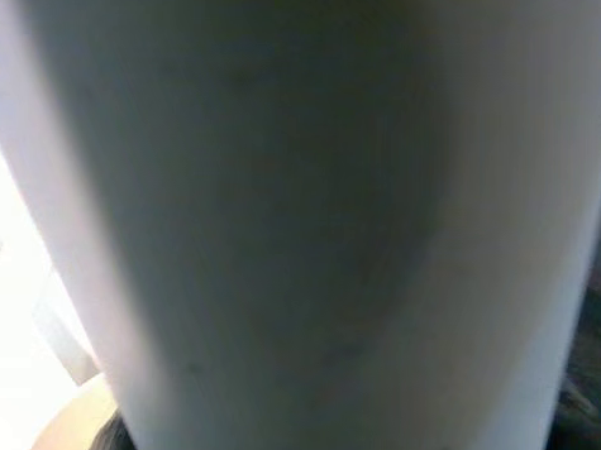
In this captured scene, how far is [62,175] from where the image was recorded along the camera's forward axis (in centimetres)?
4.7

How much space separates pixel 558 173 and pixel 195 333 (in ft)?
0.122

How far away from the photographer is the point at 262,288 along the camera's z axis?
0.046m

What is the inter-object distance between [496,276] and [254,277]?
0.90 inches

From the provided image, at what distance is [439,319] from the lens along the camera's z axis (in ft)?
0.160

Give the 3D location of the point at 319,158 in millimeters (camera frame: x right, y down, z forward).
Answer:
(1, -5, 41)

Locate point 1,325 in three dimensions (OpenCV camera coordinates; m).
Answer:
(-0.149, 0.050, 0.246)

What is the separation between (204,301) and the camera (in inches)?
1.85

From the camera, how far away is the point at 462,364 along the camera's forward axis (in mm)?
51

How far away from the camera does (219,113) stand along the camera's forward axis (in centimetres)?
4.0

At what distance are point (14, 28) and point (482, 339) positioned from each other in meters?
0.051

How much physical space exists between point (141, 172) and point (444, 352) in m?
0.033

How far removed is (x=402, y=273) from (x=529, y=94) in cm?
1.8

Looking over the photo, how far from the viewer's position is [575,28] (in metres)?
0.044

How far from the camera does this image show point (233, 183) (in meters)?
0.042

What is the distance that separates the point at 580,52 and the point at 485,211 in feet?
0.050

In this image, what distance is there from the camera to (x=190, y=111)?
0.132 ft

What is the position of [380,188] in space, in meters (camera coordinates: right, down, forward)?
(0.007, -0.003, 0.043)
